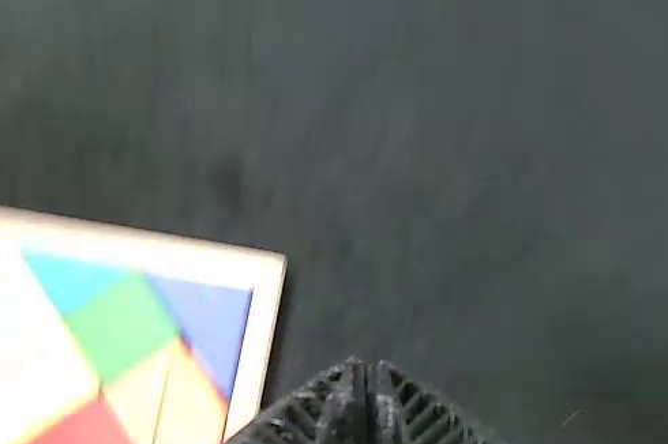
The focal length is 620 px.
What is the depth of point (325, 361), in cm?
26.9
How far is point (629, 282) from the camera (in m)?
0.292
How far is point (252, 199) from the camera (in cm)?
28.3
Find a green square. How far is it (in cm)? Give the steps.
Pixel: (123, 324)
Endpoints: (100, 295), (141, 358)
Size in pixels = sqrt((141 - 100)^2 + (358 - 295)^2) = 75 px
Actual size: about 3.2 cm
Distance from the camera = focal length * actual size / size in pixels = 620 * 3.2 / 75 = 26.5 cm
